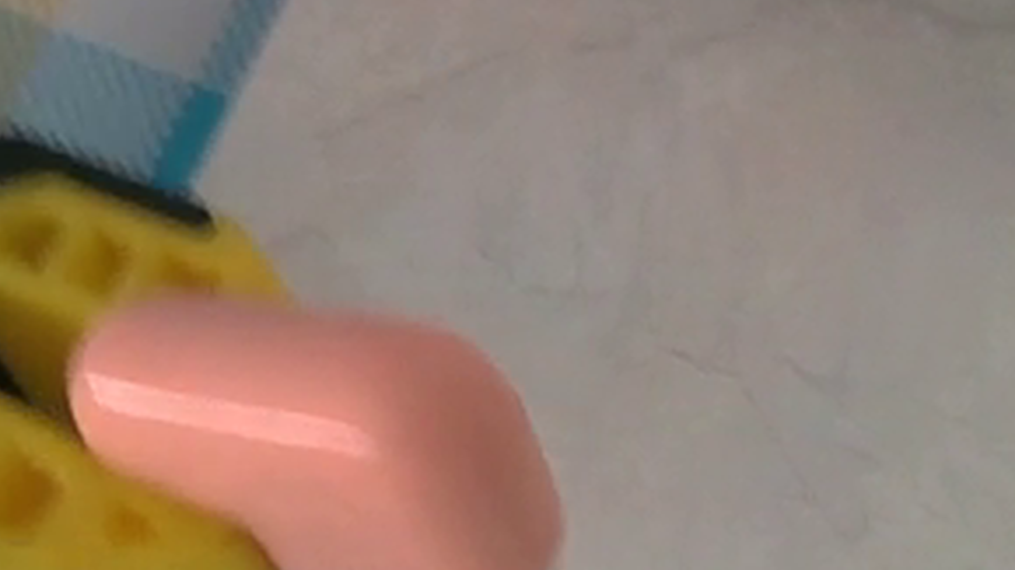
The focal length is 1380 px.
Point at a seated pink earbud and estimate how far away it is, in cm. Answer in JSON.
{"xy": [365, 442], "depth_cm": 14.4}
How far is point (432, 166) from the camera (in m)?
0.546
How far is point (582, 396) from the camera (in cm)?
44.2
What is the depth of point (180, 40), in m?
0.749
